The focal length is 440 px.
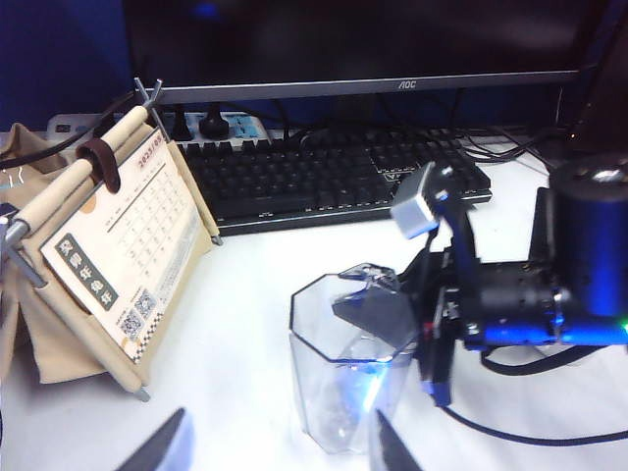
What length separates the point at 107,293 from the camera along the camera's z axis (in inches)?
12.25

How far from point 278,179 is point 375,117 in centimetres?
21.9

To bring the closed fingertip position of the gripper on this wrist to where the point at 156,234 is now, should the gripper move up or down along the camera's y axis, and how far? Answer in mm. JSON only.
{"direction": "up", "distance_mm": 40}

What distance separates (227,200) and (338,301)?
244 mm

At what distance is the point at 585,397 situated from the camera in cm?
39.4

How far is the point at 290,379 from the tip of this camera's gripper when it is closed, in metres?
0.287

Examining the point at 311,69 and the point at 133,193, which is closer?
the point at 133,193

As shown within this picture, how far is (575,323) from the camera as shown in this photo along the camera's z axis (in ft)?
0.888

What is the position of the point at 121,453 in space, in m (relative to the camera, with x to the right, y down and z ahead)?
(-0.139, 0.150, 0.309)

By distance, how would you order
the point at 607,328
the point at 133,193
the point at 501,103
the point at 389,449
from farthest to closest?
1. the point at 501,103
2. the point at 133,193
3. the point at 607,328
4. the point at 389,449

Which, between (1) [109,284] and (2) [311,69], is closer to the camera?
(1) [109,284]

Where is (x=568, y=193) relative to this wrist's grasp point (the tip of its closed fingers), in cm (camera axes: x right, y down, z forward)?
(14.5, -6.2, 15.2)

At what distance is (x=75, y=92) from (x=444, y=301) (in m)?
0.550

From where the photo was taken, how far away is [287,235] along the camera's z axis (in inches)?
20.12

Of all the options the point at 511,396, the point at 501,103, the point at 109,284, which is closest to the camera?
the point at 109,284

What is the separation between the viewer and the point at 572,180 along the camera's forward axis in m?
0.256

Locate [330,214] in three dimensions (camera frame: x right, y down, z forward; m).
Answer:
(0.009, -0.026, 0.516)

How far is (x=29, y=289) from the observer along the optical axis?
26.6 cm

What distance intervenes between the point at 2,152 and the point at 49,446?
369 mm

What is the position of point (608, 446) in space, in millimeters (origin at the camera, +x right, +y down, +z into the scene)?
(232, 171, 361)

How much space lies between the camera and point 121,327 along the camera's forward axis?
1.048 ft

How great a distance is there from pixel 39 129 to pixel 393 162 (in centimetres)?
47.7

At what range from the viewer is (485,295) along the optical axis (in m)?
0.287

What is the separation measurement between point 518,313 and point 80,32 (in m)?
0.575

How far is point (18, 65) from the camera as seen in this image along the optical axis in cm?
54.6

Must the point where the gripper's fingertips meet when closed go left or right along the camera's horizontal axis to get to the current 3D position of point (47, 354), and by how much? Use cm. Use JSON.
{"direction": "left", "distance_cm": 17.0}

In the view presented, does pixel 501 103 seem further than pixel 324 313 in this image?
Yes
